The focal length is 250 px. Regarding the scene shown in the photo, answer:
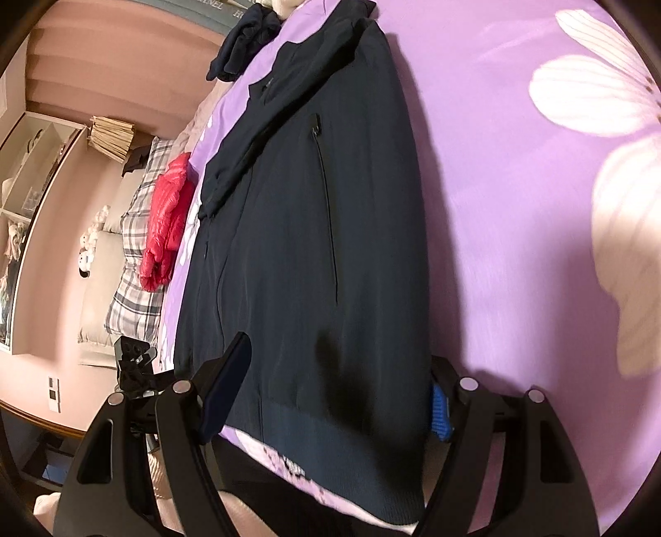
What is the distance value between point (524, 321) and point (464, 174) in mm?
78

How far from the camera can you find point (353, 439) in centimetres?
9.5

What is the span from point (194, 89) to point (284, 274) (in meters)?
1.695

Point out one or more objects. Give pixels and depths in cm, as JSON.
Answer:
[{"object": "plaid pillow", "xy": [132, 264], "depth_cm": 98.6}, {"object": "dark navy zip jacket", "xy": [310, 247], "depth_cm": 17.4}, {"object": "red puffy jacket", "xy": [167, 223], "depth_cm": 80.3}]

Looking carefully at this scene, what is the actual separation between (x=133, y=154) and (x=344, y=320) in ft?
6.549

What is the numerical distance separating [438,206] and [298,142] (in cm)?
18.0

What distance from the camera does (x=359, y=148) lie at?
0.527 ft

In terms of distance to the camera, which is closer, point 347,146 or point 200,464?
point 200,464

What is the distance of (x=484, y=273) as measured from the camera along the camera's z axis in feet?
0.314

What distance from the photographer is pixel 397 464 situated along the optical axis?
0.078 m

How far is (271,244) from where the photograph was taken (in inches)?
8.63

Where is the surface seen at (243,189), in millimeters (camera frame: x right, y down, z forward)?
(-128, -120, 362)

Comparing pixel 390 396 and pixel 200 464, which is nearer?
pixel 200 464

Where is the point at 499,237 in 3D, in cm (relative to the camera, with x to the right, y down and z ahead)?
(7.5, -1.3, 9.3)

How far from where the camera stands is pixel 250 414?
182 mm

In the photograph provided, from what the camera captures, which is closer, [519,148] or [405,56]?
[519,148]

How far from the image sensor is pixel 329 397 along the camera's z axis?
12.0 centimetres

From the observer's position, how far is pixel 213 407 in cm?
6.9
